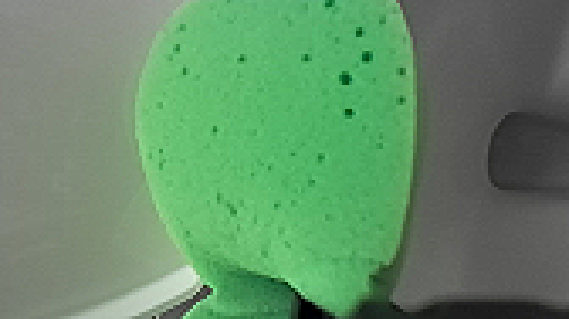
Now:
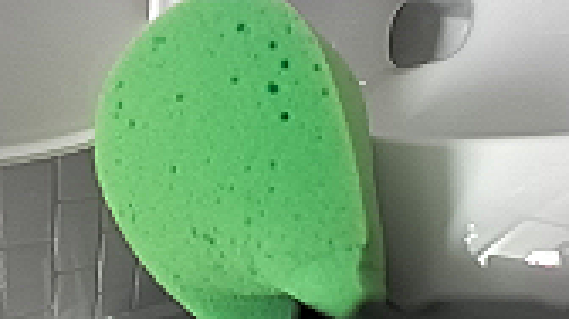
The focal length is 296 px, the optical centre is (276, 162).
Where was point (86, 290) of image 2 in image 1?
out of view
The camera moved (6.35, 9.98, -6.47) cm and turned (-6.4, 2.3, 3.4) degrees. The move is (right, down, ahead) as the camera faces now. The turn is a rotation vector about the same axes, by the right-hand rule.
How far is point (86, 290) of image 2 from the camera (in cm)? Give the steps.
In image 1: out of view, so can't triangulate
Depth by eye ~ 64.0 cm
